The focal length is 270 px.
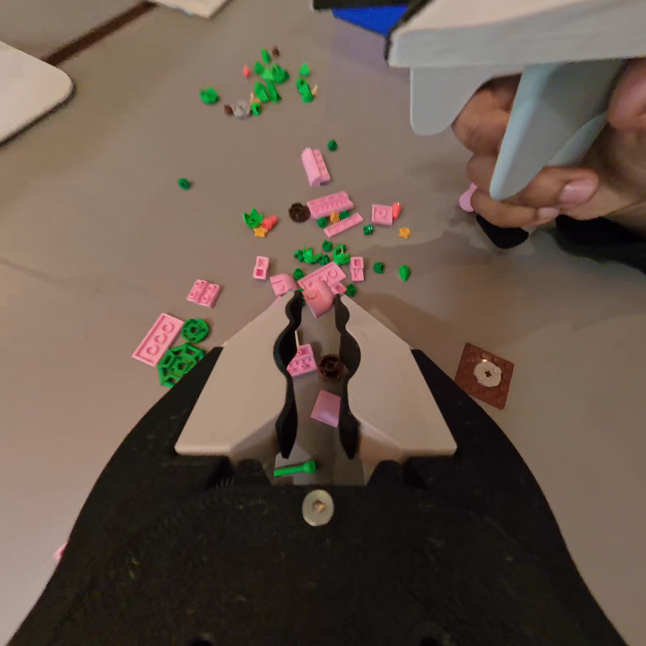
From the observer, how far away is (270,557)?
0.044 metres

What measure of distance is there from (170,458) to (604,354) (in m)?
0.262

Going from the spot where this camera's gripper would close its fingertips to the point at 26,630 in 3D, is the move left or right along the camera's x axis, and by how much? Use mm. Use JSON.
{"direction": "left", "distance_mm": 44}

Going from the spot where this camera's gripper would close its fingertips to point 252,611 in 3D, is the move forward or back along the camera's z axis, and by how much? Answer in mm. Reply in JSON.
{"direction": "back", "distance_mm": 114}

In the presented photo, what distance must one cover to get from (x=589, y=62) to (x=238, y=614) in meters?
0.142

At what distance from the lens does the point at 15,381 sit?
0.157 metres

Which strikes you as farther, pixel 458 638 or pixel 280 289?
pixel 280 289

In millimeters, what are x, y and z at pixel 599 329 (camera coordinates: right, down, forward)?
(199, 5, 195)

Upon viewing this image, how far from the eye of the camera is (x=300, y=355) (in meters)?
0.166

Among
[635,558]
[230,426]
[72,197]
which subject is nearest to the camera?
[230,426]

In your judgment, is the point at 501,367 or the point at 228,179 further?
the point at 228,179

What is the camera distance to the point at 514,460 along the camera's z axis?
62 mm

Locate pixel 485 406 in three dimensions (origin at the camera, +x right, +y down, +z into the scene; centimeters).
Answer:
(10.2, 5.3, 17.1)

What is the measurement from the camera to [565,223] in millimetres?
210

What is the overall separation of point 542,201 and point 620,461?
164 millimetres

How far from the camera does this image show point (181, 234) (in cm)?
19.9

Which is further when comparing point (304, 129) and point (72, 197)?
point (304, 129)

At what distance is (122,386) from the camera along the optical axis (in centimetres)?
16.0

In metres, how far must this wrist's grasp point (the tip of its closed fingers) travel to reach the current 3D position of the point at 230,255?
0.087

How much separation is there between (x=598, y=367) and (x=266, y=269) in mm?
236

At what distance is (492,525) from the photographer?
5.1cm

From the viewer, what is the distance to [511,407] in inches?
6.75

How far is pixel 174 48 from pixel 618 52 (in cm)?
37.3

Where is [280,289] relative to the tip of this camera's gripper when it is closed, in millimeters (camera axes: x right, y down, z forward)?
(-28, -8, 28)

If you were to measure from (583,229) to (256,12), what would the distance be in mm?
403

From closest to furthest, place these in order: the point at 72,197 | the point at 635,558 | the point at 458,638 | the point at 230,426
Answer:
1. the point at 458,638
2. the point at 230,426
3. the point at 635,558
4. the point at 72,197

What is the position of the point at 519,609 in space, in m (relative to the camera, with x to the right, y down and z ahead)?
(0.028, 0.041, 0.039)
